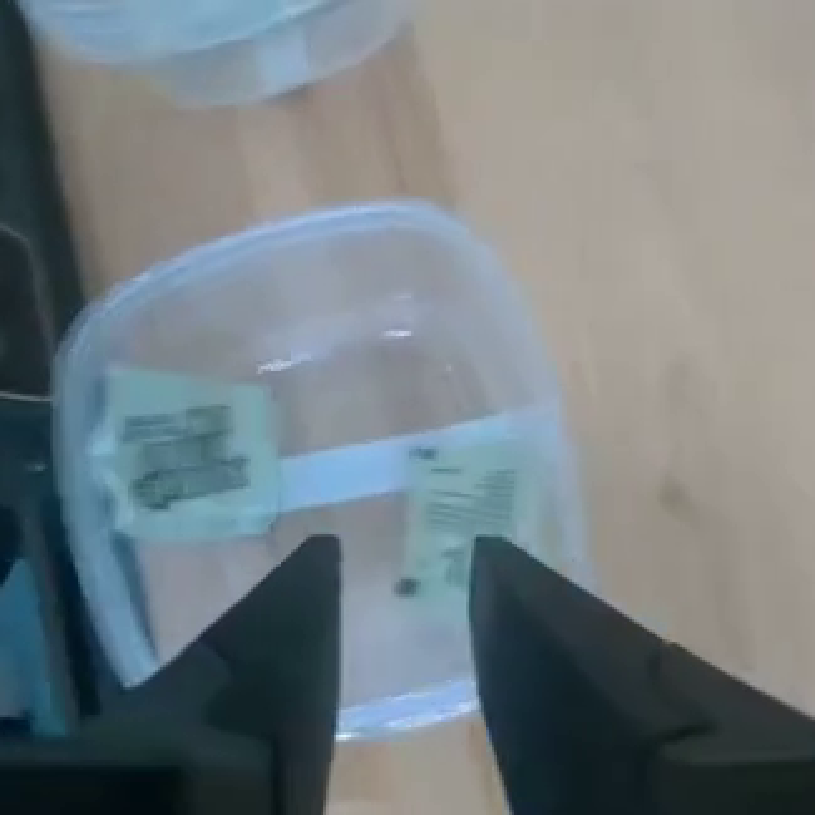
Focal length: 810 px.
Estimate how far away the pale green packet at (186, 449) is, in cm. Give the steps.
Real size ≈ 3.1 cm
Opposite edges: (186, 377), (186, 540)
Size in pixels = 540 - 377 = 163 px
Depth = focal length * real size / size in pixels = 810 * 3.1 / 163 = 15.4 cm
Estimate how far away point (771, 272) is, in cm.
16.5
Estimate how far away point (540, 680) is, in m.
0.076
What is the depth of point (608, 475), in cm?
16.9
